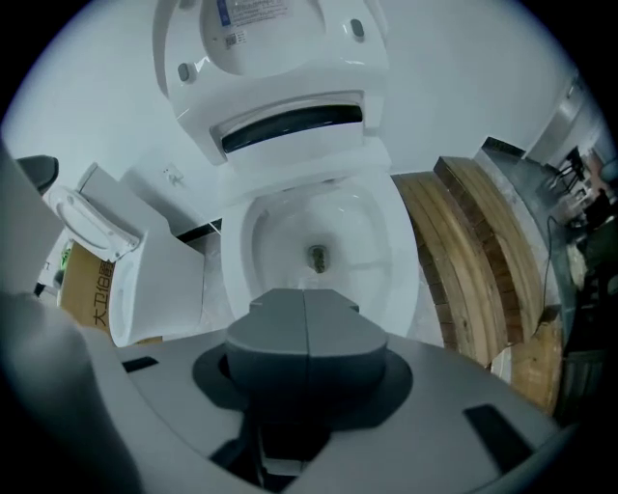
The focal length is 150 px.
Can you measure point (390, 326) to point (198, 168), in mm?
747 millimeters
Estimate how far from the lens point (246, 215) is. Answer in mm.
306 millimeters
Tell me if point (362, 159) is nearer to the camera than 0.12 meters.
nope
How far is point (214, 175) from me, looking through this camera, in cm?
50.4 centimeters
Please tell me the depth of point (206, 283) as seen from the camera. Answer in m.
0.713 meters
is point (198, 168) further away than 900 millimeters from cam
nope
